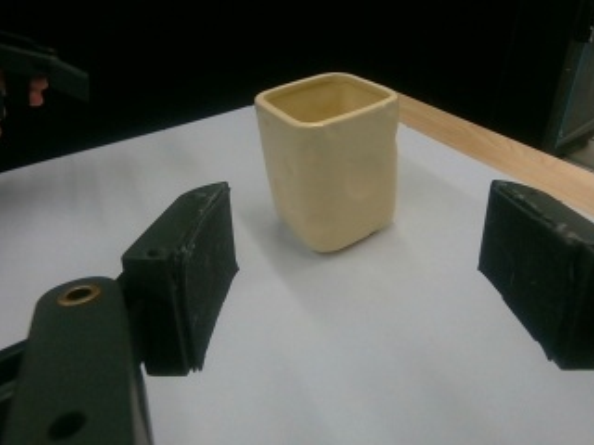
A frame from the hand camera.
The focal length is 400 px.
Depth estimate for the cup at pixel (327,162), please. (in millimetres)

~260 millimetres.

Depth estimate for the surface at (357,269), please. (in millimetres)

~299 millimetres.

Depth estimate for the surface at (271,180), please. (in millimetres)

~320 millimetres.

